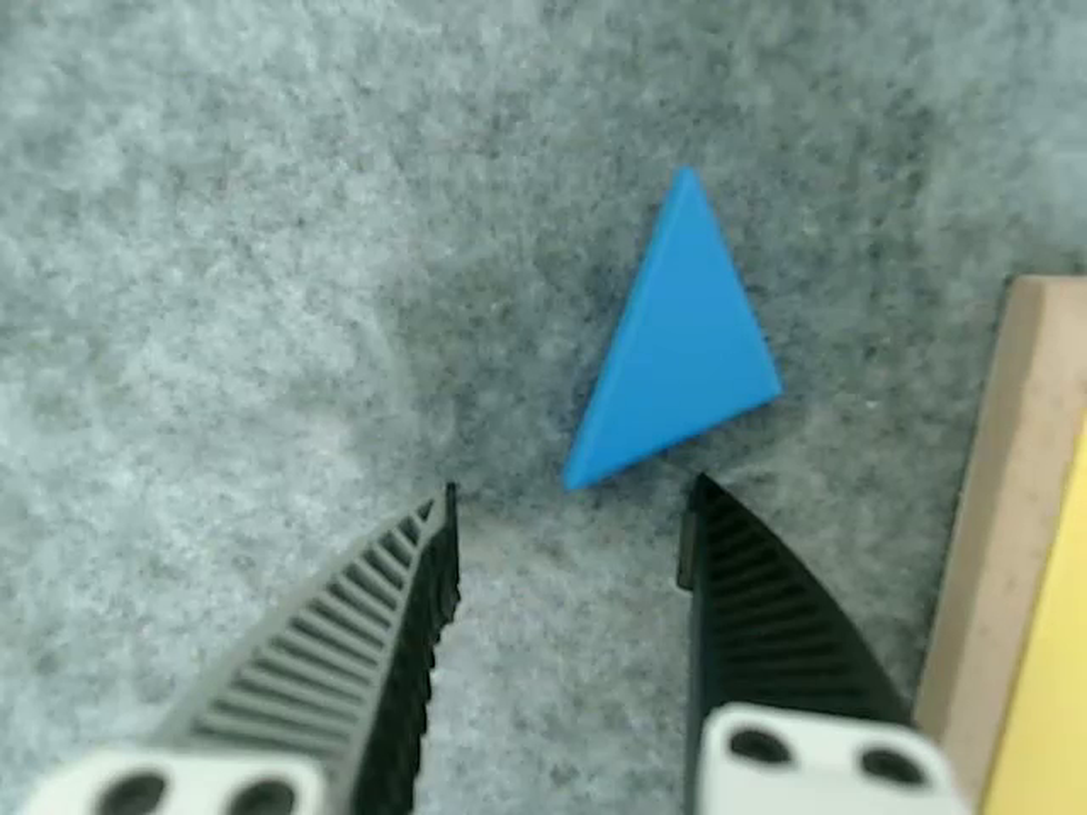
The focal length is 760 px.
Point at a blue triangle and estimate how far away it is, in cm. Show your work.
Position in the image: (688, 364)
Edge pixels: (618, 324), (780, 386)
Size in pixels = √((780 − 618)² + (386 − 324)²) = 173 px
Physical size ≈ 2.4 cm
Distance = focal length × physical size / size in pixels = 760 × 2.4 / 173 = 10.5 cm
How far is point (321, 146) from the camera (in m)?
0.106
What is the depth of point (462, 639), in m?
0.129
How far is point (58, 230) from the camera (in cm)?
10.8
